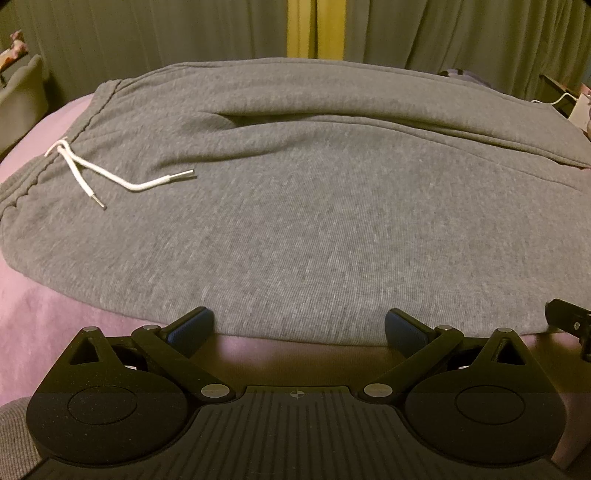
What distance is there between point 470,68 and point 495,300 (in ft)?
4.505

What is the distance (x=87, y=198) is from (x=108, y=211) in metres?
0.043

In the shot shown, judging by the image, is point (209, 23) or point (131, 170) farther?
point (209, 23)

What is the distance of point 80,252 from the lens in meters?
0.170

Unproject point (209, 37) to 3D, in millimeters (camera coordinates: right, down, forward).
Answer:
(-366, -879, 892)

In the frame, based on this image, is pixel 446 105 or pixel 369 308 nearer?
pixel 369 308

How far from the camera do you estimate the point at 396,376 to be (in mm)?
68

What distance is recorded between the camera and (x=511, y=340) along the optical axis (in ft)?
0.233

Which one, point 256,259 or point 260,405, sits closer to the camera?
point 260,405

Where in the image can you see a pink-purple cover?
(44,295)

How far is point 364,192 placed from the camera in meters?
0.199

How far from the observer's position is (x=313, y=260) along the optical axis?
165 millimetres

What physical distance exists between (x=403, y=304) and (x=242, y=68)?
409 millimetres

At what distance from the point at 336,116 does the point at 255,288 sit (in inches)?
7.44

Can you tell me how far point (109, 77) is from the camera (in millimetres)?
947

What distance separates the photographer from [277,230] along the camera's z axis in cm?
17.8

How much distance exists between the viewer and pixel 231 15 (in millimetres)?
816

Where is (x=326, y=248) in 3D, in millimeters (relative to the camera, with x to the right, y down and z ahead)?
(19, 3, 170)
